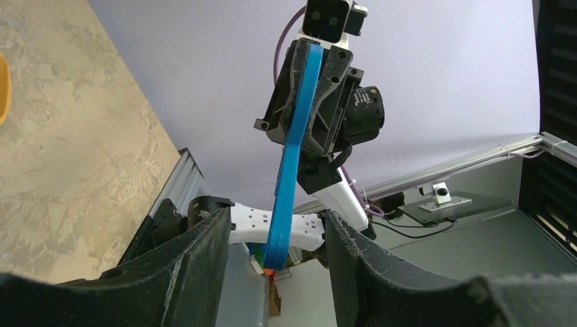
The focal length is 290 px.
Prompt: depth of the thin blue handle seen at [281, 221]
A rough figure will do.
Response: Depth: 13 cm.

